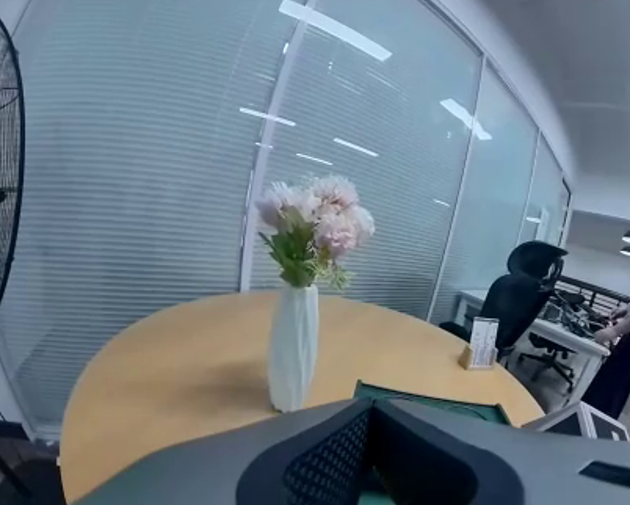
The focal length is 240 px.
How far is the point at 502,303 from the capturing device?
68.5cm

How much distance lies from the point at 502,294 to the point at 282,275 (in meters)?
0.819

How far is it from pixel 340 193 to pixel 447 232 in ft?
4.372

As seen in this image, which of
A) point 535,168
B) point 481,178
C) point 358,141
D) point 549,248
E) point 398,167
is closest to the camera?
point 549,248

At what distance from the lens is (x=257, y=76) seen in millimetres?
792

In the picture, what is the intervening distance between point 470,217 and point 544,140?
5.818ft

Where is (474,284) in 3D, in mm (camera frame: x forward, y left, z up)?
(1608, -1270, -246)

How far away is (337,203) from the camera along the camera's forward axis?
0.276 meters

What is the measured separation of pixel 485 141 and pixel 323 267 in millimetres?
1786

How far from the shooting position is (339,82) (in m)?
0.899

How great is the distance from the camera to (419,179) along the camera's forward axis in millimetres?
1167

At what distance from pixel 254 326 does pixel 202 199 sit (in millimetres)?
473

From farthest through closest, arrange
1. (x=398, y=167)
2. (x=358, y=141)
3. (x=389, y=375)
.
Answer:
(x=398, y=167), (x=358, y=141), (x=389, y=375)

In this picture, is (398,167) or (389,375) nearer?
(389,375)

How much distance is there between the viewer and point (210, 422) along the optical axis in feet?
1.011

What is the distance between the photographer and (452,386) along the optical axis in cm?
44.1

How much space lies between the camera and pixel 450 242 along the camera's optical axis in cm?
137.4

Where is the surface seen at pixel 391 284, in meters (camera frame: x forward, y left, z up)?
(1.239, -0.412, -0.175)

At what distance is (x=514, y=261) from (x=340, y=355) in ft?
2.536

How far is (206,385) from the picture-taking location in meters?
0.390

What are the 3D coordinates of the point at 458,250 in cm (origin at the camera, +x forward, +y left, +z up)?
(142.6, -97.3, 3.3)

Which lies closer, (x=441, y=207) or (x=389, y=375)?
(x=389, y=375)

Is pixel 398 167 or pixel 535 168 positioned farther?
pixel 535 168
